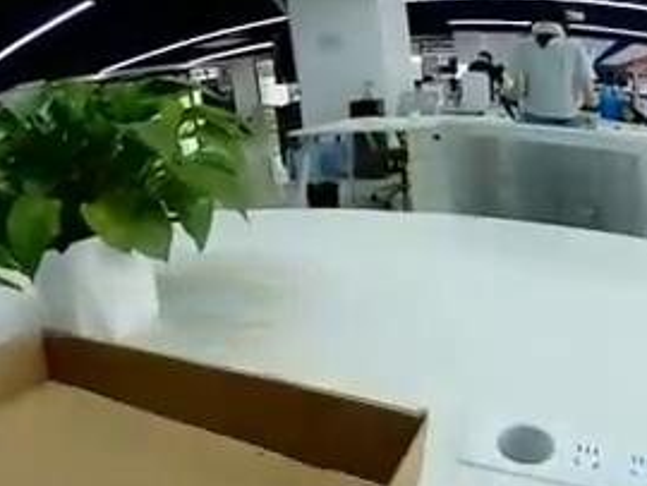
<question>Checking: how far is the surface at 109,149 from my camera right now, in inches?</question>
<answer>Around 18.5 in.</answer>
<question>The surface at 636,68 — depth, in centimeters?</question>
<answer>Roughly 525.2 cm.</answer>
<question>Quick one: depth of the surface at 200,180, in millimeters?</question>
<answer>Close to 501 mm.</answer>
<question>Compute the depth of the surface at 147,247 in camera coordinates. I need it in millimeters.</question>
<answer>The depth is 478 mm.</answer>
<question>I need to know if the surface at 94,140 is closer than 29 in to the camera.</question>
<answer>yes</answer>
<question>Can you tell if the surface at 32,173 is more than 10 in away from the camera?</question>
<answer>yes</answer>
